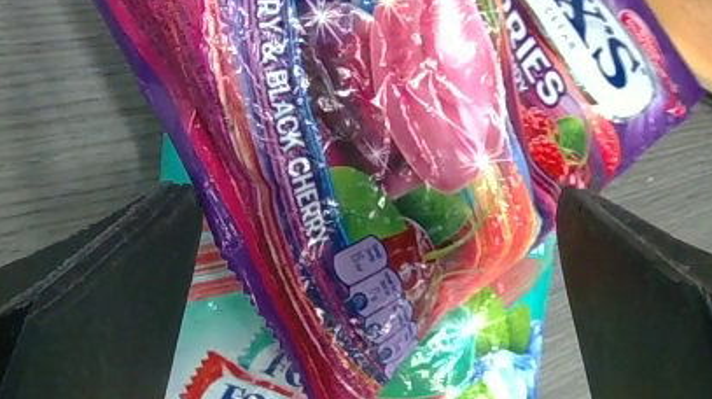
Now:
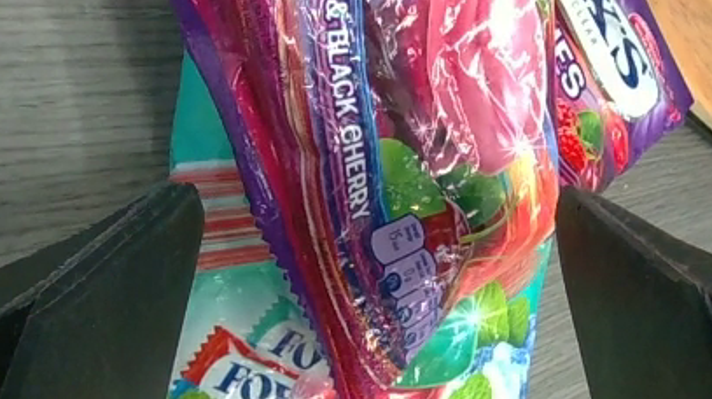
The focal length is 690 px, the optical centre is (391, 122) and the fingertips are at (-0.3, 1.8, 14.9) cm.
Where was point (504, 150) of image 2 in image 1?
[465, 166]
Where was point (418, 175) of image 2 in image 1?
[376, 198]
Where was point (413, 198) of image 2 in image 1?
[373, 220]
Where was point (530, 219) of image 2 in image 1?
[503, 231]
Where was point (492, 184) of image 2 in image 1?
[454, 201]
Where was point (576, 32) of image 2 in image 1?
[551, 38]
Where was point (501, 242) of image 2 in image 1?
[472, 255]
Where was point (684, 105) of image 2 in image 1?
[693, 96]
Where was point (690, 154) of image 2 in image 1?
out of view
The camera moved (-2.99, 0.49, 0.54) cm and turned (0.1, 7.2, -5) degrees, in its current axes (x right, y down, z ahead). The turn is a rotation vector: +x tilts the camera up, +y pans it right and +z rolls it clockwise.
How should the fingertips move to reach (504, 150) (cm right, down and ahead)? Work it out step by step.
In image 1: (465, 166)
Lens distortion: small
With the camera's turn undone = (465, 166) rotated by (-0.1, -7.2, 5) degrees = (374, 169)
Parallax in x = 374 − 504 = -130 px
Pixels from centre = 374 − 391 = -17 px
Depth = (focal length × move right − pixels from centre × move ahead) / parallax = (690 × (-2.99) − (-17) × 0.54) / (-130) = (-2063.1 − (-9.18)) / (-130) = -2053.92 / (-130) = 15.8 cm
Right of the camera = (x − centre x) × depth / focal length = (504 − 391) × 15.8 / 690 = 2.6 cm
Down from the camera = (y − centre y) × depth / focal length = (150 − 122) × 15.8 / 690 = 0.6 cm
Offset = (right, down, depth) − fingertips = (2.6, 0.6, 15.8) − (-0.3, 1.8, 14.9) = (2.9, -1.2, 0.9) cm
Would the fingertips close on that exact spot? maybe
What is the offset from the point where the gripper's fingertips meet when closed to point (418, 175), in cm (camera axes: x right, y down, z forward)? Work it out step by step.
In image 1: (376, 198)
Lens distortion: small
With the camera's turn undone = (376, 198) rotated by (-0.1, -7.2, 5) degrees = (282, 195)
Parallax in x = 282 − 418 = -136 px
Pixels from centre = 282 − 391 = -109 px
Depth = (focal length × move right − pixels from centre × move ahead) / parallax = (690 × (-2.99) − (-109) × 0.54) / (-136) = (-2063.1 − (-58.86)) / (-136) = -2004.24 / (-136) = 14.7 cm
Right of the camera = (x − centre x) × depth / focal length = (418 − 391) × 14.7 / 690 = 0.6 cm
Down from the camera = (y − centre y) × depth / focal length = (175 − 122) × 14.7 / 690 = 1.1 cm
Offset = (right, down, depth) − fingertips = (0.6, 1.1, 14.7) − (-0.3, 1.8, 14.9) = (0.9, -0.7, -0.2) cm
Would the fingertips close on that exact spot? yes
